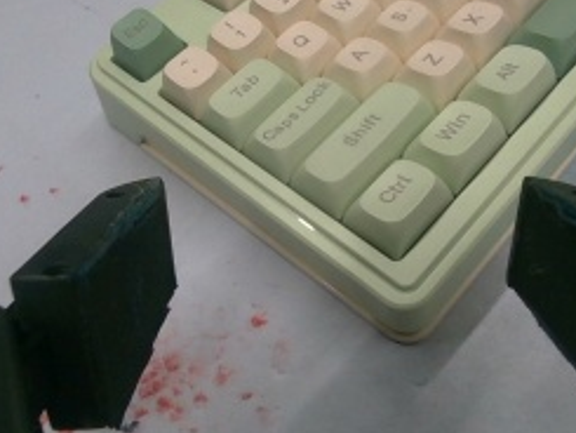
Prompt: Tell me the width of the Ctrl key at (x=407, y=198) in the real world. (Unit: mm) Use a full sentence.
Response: To grasp the Ctrl key at (x=407, y=198), the gripper must open about 22 millimeters.

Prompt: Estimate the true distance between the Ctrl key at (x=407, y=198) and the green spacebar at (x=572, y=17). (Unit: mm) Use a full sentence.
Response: The distance from the Ctrl key at (x=407, y=198) to the green spacebar at (x=572, y=17) is 73 millimeters.

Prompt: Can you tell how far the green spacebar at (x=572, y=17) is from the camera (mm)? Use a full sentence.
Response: The green spacebar at (x=572, y=17) appears at a camera distance of 139 millimeters.

